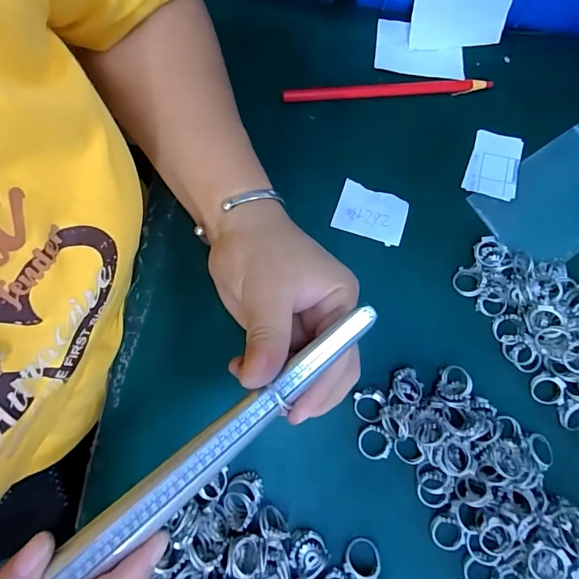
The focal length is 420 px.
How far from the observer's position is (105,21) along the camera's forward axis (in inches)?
7.80

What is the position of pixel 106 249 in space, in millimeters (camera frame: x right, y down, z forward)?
(-87, -20, 197)

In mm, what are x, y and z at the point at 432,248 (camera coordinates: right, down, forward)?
(106, -31, 317)

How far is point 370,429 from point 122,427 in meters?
0.170

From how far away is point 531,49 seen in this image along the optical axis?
0.341 meters

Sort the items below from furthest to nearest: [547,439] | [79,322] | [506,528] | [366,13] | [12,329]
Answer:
[366,13], [547,439], [506,528], [79,322], [12,329]

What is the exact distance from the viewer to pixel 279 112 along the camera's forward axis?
0.327 meters

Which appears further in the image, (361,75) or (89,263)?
(361,75)

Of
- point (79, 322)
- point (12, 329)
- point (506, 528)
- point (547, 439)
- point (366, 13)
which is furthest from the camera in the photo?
point (366, 13)

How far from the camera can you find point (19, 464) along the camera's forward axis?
0.219m

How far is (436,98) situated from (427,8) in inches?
2.69

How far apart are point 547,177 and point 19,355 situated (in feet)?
1.219

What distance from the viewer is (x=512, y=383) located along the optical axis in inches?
12.30

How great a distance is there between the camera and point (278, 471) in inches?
11.73

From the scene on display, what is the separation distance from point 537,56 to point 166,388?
40.0 cm

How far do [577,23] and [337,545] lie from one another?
43.5cm

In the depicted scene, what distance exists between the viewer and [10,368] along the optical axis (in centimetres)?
19.1

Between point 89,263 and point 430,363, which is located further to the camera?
point 430,363

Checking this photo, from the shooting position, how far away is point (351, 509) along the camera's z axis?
299 mm

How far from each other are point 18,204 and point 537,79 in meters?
0.383

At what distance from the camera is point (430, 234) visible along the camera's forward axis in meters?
0.320

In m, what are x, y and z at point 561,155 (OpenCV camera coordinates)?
(0.217, -0.108, 0.336)

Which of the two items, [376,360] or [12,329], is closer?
[12,329]
